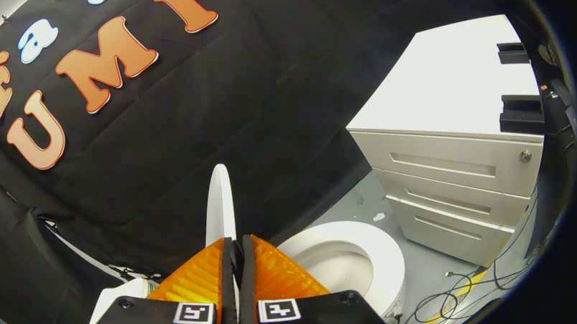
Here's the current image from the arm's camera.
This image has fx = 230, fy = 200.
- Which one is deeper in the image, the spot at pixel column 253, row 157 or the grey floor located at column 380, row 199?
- the grey floor located at column 380, row 199
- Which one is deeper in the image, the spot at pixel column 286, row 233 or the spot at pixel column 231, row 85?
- the spot at pixel column 286, row 233
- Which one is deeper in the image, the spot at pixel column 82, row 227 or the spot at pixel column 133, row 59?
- the spot at pixel column 82, row 227
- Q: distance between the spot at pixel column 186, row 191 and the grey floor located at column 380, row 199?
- approx. 104.7cm
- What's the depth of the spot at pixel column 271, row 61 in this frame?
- approx. 100.0cm
